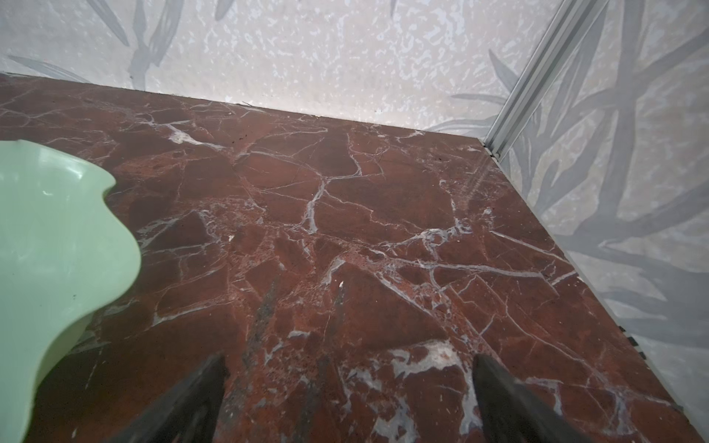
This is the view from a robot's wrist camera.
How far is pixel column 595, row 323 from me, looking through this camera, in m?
Close to 0.217 meters.
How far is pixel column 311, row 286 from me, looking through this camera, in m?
Close to 0.198 meters.
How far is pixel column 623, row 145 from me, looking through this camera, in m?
Close to 0.289 meters.
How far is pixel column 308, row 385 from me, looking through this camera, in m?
Close to 0.154 meters.
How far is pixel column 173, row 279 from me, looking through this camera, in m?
Close to 0.183 meters.
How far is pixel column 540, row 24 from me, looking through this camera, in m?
Close to 0.362 meters.
